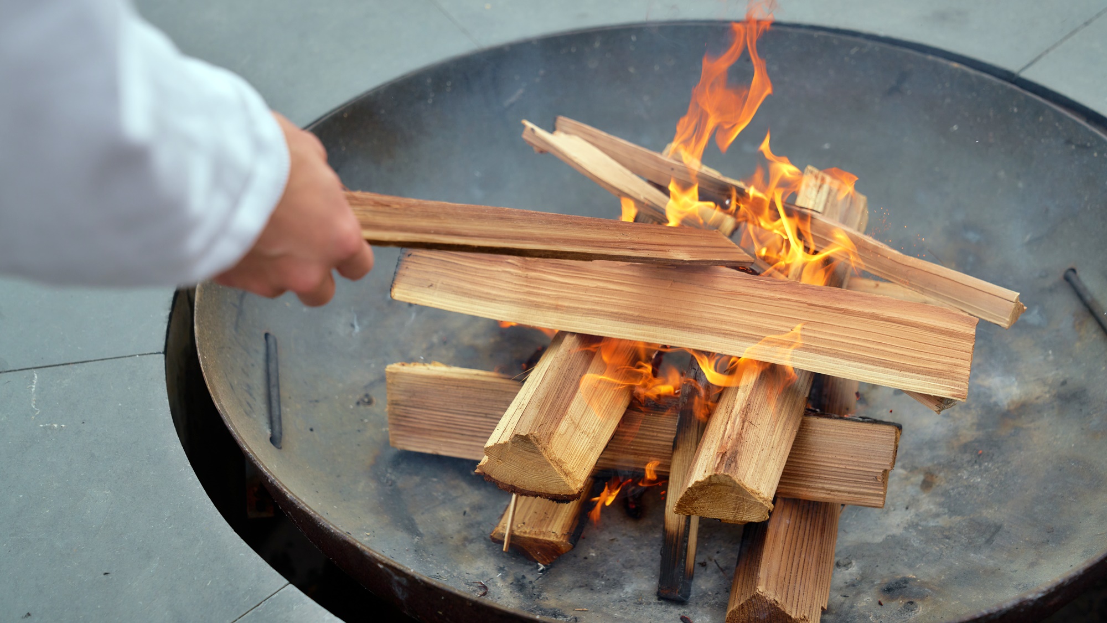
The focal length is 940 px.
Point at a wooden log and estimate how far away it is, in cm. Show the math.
Position in the image: (706, 313)
Endpoints: (396, 268), (972, 348)
Apparent size = sqrt((972 - 396)**2 + (348 - 268)**2) = 582 px
Actual size ~ 32.0 cm
Depth = focal length * actual size / apparent size = 940 * 32.0 / 582 = 51.7 cm
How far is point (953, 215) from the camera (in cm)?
68.2
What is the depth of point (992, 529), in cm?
52.9
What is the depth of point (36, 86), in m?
0.26
